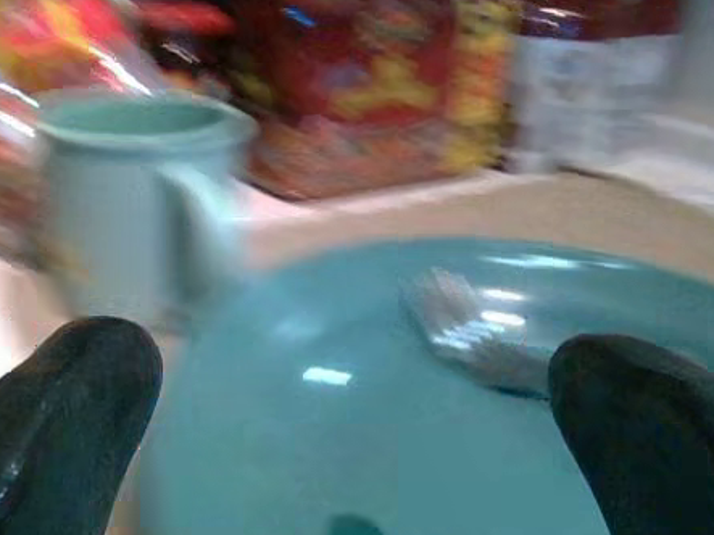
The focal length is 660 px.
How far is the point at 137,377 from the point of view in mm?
93

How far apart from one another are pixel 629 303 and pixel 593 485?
18.7 cm

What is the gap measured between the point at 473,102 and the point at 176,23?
20.1cm

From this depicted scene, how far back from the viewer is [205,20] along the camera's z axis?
381 mm

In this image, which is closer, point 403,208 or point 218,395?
point 218,395

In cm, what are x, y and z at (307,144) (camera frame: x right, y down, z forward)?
(-3.0, -7.3, 38.9)

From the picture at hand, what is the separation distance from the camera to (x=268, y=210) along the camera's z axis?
1.283ft

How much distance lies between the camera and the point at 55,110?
259mm

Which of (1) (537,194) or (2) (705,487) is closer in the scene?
(2) (705,487)

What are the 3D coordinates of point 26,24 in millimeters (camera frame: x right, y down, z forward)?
(-139, -102, 267)

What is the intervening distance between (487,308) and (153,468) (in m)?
0.16

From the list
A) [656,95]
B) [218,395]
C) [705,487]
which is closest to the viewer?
[705,487]

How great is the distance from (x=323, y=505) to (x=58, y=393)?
0.380ft

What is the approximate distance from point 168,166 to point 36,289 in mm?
97

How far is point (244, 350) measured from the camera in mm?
202

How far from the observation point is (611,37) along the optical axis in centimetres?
48.5

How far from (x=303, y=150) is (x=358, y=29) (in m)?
0.07

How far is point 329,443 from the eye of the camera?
0.19m

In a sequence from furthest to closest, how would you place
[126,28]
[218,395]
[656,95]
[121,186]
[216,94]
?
[656,95], [216,94], [126,28], [121,186], [218,395]

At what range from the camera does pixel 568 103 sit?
0.49 meters

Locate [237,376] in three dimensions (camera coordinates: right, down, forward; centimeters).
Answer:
(-3.6, 3.3, 19.3)

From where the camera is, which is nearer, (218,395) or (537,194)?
(218,395)

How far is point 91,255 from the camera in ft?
0.79
